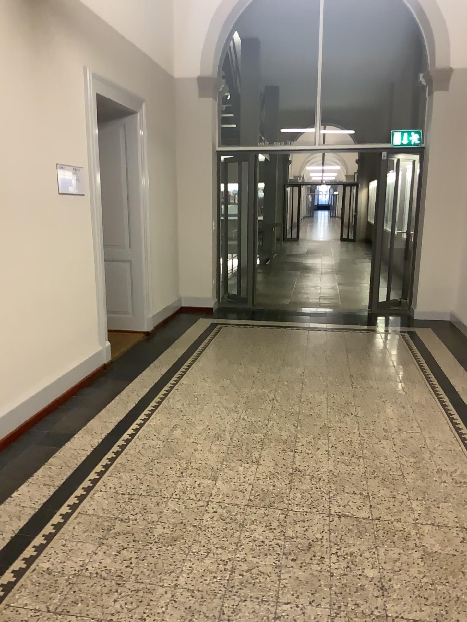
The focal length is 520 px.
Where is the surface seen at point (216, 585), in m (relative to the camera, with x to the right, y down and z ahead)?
(-0.06, 1.11, 2.04)

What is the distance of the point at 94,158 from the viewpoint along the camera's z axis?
4.35 meters

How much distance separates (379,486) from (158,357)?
2.66m

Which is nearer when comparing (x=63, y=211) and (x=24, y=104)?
(x=24, y=104)

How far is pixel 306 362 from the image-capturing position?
4793 mm

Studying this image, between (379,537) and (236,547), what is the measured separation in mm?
650

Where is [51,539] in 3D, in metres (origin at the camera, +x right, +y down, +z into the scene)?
(-0.80, 1.04, 2.29)

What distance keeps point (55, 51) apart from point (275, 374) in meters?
3.01

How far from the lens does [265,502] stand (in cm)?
257

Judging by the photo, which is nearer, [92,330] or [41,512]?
[41,512]

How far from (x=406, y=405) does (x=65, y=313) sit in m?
2.63

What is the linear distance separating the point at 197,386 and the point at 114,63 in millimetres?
3004

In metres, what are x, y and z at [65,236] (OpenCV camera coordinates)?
(-1.25, -0.51, 3.87)

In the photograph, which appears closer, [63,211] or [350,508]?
[350,508]

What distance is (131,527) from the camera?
7.79ft

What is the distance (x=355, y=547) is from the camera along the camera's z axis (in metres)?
2.26

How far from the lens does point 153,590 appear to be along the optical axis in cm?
201

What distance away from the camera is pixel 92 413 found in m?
3.63

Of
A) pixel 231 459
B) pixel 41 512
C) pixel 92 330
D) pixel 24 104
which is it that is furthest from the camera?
pixel 92 330

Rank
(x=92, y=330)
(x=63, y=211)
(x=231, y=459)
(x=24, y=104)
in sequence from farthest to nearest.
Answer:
1. (x=92, y=330)
2. (x=63, y=211)
3. (x=24, y=104)
4. (x=231, y=459)

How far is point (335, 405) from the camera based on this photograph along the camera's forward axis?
3.80 m

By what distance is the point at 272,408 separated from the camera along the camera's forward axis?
376 centimetres

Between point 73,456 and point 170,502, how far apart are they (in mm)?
776
